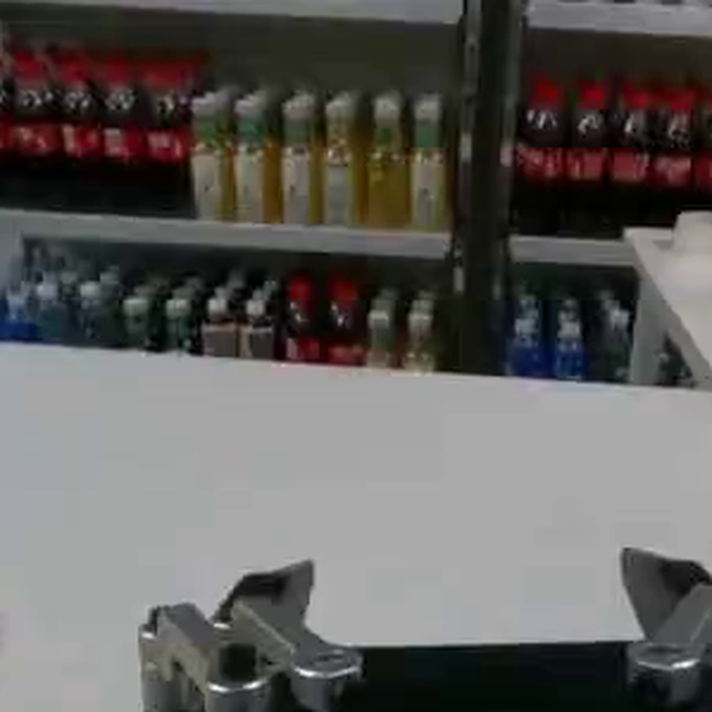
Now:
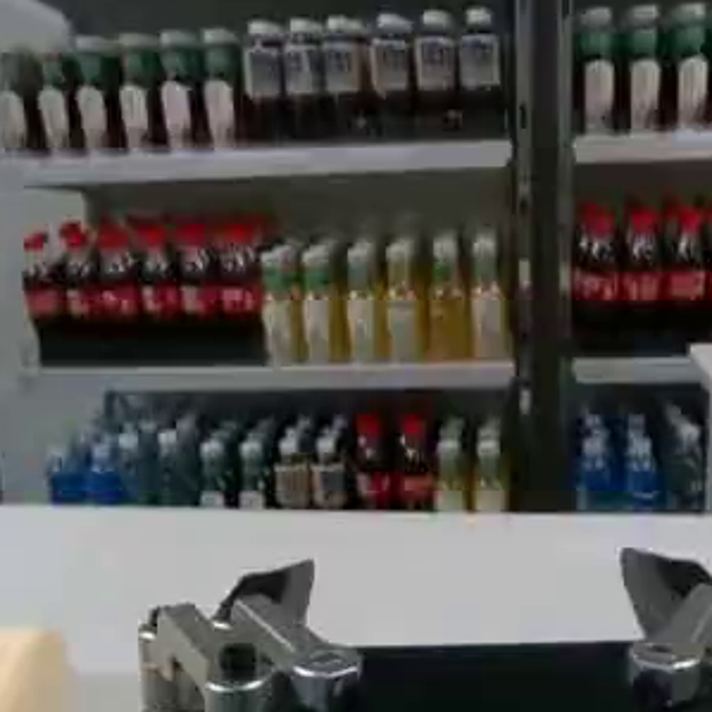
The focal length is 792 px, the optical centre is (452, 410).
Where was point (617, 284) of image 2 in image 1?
[561, 161]
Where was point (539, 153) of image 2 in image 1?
[490, 13]
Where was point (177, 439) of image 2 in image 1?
[100, 292]
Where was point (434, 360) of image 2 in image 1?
[370, 227]
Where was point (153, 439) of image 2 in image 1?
[74, 290]
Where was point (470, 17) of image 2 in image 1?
out of view
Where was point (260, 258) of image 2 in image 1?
[191, 103]
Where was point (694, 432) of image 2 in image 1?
[622, 317]
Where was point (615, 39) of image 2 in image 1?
out of view
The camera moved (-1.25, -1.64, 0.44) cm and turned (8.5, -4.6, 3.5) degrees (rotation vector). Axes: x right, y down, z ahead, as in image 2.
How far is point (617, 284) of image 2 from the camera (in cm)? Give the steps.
Match in image 1: (561, 161)
Lens distortion: small
Without the rotation = (561, 161) rotated by (-8.5, 4.6, -3.5) degrees = (610, 275)
Shift in y = 275 - 284 = -9 px, too small to triangulate
Estimated depth ≈ 129.6 cm
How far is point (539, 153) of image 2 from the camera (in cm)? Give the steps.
Match in image 1: (490, 13)
Lens distortion: small
Without the rotation = (490, 13) rotated by (-8.5, 4.6, -3.5) degrees = (530, 146)
Shift in x = 530 - 539 = -9 px, too small to triangulate
Estimated depth ≈ 114.1 cm
